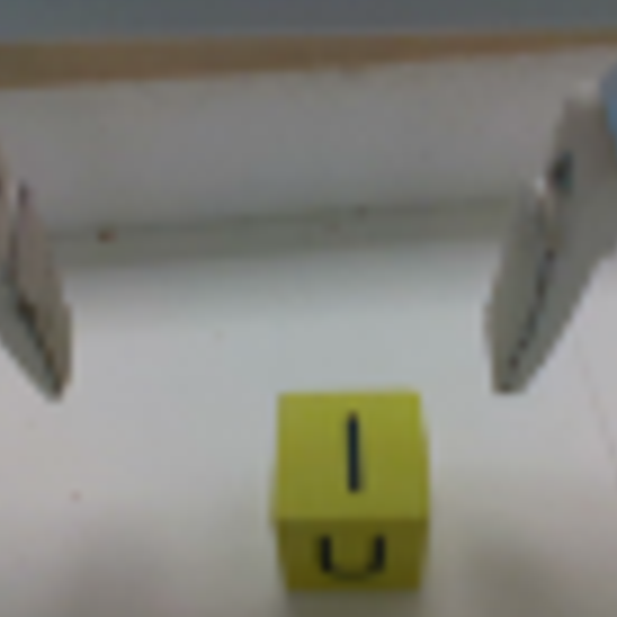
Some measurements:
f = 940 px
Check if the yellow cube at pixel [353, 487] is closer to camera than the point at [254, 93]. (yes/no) yes
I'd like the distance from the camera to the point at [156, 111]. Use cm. 28.1 cm
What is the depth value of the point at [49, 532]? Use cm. 23.5 cm
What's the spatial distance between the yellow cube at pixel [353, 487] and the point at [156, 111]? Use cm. 13.5 cm
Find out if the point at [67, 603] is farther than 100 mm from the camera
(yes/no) yes
